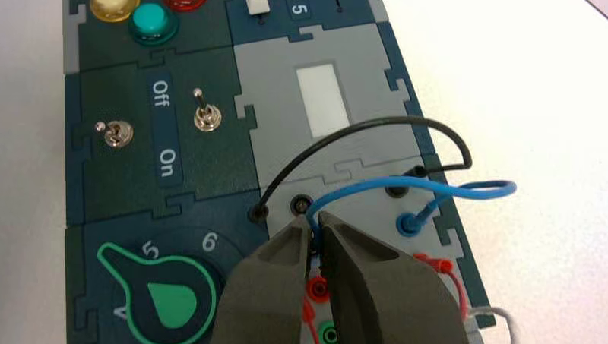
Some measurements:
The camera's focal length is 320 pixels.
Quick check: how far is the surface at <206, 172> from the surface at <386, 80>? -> Somewhere around 12.7cm.
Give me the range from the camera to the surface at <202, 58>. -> About 20.6cm.
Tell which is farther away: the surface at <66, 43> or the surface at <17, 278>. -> It's the surface at <17, 278>.
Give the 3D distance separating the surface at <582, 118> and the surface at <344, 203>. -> Close to 27.9cm.
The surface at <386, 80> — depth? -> Somewhere near 21.0cm.
